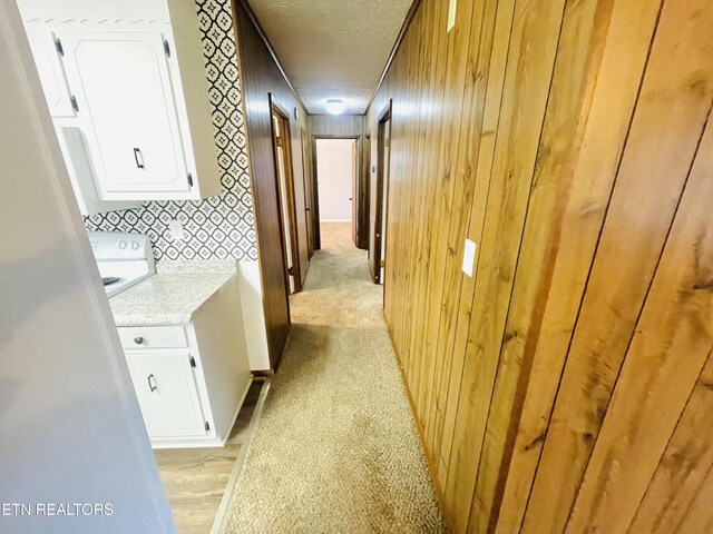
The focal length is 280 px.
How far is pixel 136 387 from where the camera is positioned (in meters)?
1.43

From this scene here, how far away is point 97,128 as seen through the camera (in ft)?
4.39

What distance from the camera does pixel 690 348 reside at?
520 millimetres

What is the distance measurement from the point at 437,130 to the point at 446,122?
4.2 inches

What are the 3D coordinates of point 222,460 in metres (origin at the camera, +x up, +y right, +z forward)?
(-1.06, -0.74, 1.54)

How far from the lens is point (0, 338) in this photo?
38 cm

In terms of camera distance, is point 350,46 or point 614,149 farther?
point 350,46

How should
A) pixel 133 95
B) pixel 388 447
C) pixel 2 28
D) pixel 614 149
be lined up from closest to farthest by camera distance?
pixel 2 28 → pixel 614 149 → pixel 133 95 → pixel 388 447

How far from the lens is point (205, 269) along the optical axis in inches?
71.4

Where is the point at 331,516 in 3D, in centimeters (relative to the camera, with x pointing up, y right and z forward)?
(-113, -11, 126)

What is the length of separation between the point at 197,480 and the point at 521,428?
1.58m

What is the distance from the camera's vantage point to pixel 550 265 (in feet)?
2.03

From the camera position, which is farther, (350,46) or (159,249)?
(350,46)

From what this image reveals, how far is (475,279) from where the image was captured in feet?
3.12

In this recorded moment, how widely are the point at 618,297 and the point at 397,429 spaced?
149cm

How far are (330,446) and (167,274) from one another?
1452 millimetres

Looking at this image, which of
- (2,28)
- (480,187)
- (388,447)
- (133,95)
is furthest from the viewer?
(388,447)

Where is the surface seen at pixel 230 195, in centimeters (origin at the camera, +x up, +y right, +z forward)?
(44, -78, 173)

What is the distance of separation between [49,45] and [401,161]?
74.3 inches

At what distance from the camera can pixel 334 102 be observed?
12.4 feet

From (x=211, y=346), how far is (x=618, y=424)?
164 centimetres

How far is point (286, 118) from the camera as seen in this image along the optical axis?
115 inches

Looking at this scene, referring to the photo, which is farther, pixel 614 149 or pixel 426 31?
pixel 426 31
